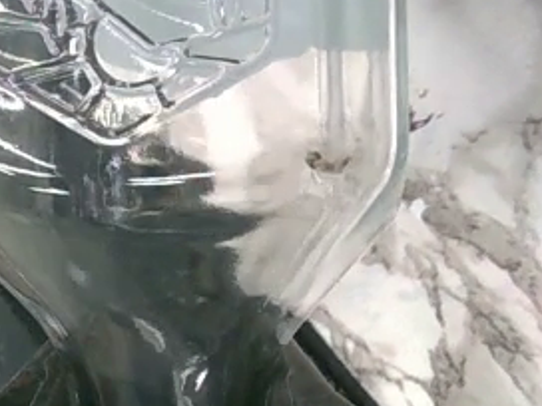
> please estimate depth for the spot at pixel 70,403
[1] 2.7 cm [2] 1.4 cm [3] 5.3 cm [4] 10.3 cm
4
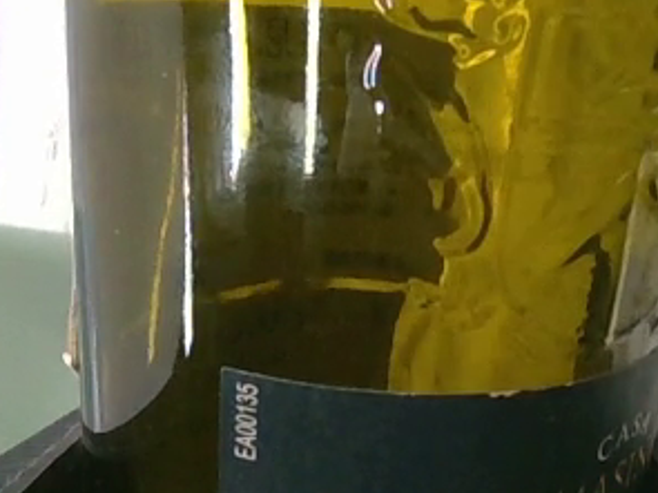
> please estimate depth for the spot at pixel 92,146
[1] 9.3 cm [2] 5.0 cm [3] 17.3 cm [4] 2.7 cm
1
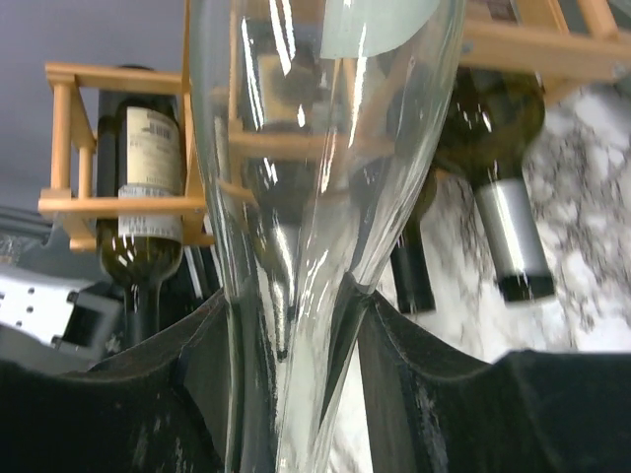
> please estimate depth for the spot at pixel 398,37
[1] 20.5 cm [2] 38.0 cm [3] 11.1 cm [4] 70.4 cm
3
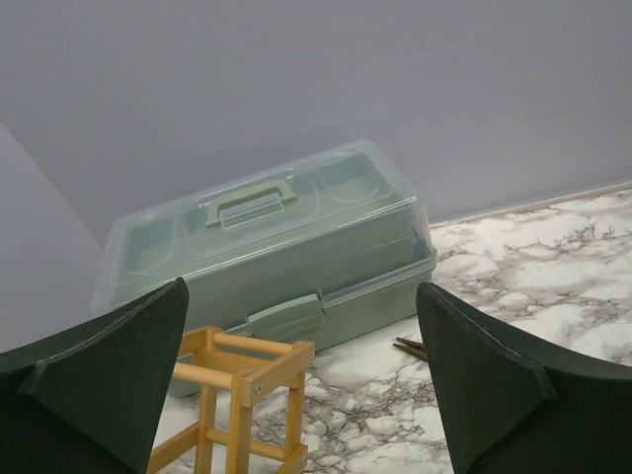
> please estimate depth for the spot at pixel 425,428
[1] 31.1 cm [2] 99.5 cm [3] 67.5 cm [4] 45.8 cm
4
